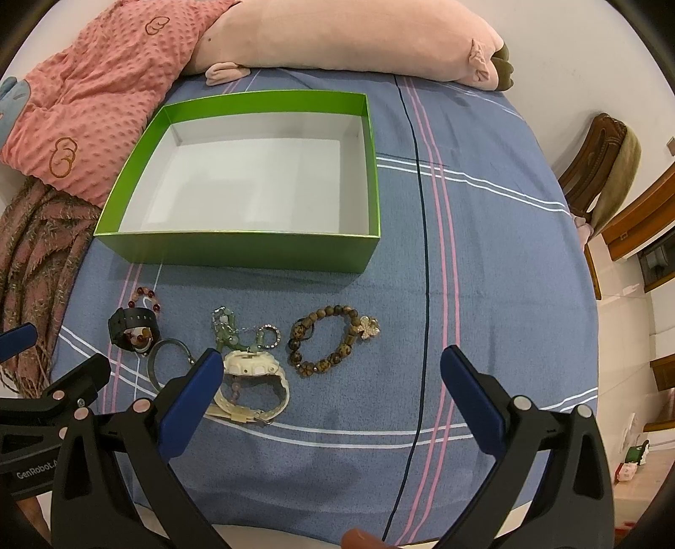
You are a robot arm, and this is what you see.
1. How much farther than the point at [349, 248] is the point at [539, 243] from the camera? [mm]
about 85 millimetres
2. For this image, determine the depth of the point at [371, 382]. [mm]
about 222 millimetres
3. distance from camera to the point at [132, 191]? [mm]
about 228 millimetres
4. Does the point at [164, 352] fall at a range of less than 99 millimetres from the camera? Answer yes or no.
no
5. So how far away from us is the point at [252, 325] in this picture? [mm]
about 233 millimetres
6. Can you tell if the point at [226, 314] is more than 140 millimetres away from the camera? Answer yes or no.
yes
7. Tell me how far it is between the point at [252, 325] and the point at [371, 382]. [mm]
about 122 millimetres
